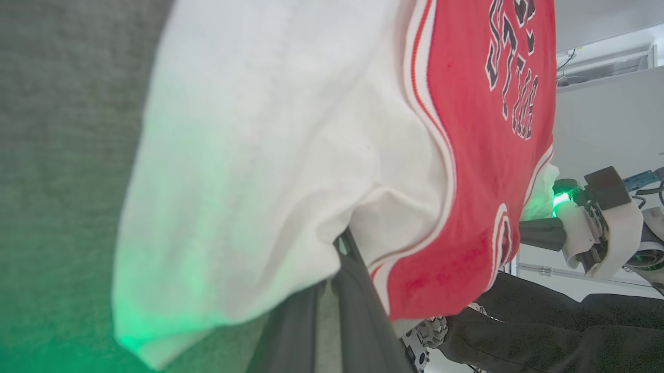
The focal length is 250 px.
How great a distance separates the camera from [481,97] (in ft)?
0.512

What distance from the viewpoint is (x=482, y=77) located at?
155 millimetres
